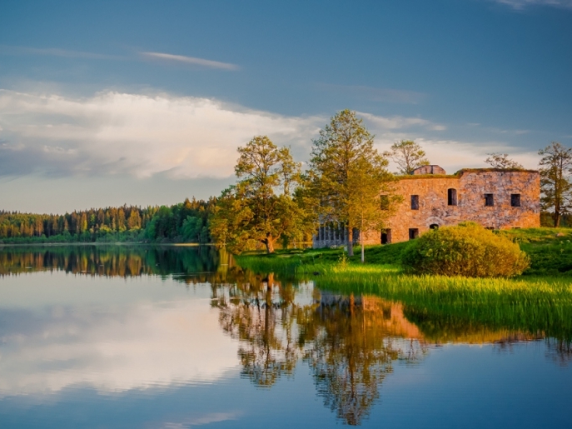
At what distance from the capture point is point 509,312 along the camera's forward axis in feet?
52.4

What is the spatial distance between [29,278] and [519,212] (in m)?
43.2

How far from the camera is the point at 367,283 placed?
82.9 feet

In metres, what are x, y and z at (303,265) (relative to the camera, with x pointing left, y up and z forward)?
(-1.25, -3.63, 37.95)

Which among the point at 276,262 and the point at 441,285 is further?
the point at 276,262

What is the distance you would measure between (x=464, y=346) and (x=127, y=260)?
58343 mm

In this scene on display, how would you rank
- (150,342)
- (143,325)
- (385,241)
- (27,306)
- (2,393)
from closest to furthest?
(2,393) < (150,342) < (143,325) < (27,306) < (385,241)

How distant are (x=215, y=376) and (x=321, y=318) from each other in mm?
6811

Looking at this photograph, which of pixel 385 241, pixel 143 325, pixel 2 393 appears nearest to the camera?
pixel 2 393

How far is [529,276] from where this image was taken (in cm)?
2437

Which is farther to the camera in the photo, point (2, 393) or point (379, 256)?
point (379, 256)

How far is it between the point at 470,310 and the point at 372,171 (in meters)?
24.7

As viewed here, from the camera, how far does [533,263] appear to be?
88.6ft

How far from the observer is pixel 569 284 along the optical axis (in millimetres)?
19059

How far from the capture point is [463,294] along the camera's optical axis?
18.8m

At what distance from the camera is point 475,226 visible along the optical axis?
24.7 meters

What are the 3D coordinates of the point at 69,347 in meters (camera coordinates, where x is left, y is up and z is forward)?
(6.11, -3.76, 15.10)

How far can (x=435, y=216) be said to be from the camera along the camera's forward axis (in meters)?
50.5

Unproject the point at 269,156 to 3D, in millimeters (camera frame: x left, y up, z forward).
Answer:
(1633, 5742, 52407)

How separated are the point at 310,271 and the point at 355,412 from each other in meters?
26.1

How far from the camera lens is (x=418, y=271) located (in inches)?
986

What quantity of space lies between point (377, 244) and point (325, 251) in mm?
4760

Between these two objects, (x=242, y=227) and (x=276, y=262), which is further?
(x=242, y=227)
